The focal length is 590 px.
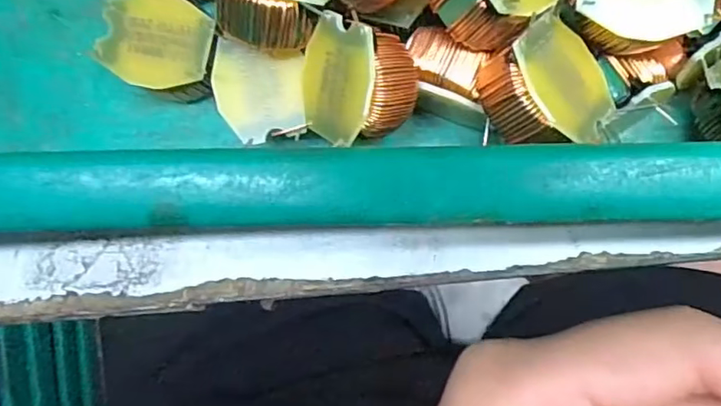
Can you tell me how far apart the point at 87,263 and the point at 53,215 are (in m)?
0.018

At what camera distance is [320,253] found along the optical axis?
0.180 metres

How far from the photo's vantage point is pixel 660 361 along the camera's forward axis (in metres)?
0.110

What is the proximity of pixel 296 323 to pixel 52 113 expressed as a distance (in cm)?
21.2

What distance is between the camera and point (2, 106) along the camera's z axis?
17.8 cm

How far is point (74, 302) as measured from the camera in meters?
0.186

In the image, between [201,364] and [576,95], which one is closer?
[576,95]

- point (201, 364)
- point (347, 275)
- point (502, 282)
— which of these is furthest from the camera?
point (502, 282)

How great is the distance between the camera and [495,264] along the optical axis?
0.177 meters

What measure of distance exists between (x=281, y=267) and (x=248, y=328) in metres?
0.177

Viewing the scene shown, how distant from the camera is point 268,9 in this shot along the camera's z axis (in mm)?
141

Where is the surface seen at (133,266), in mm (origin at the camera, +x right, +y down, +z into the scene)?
(-68, 19, 183)

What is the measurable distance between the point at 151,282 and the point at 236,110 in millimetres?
62

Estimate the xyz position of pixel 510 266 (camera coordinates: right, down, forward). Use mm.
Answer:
(46, 19, 177)

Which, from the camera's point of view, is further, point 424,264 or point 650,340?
point 424,264

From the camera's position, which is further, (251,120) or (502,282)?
(502,282)

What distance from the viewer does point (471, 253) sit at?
0.178 m

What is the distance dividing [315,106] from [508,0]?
0.180 feet

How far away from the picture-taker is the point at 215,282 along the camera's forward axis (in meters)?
0.181

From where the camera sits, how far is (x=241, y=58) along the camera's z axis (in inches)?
6.24

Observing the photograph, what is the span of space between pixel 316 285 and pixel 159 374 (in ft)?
0.666

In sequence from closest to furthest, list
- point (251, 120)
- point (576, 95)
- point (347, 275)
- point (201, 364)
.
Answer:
1. point (576, 95)
2. point (251, 120)
3. point (347, 275)
4. point (201, 364)

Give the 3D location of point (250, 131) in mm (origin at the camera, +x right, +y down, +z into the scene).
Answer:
(-29, -19, 158)
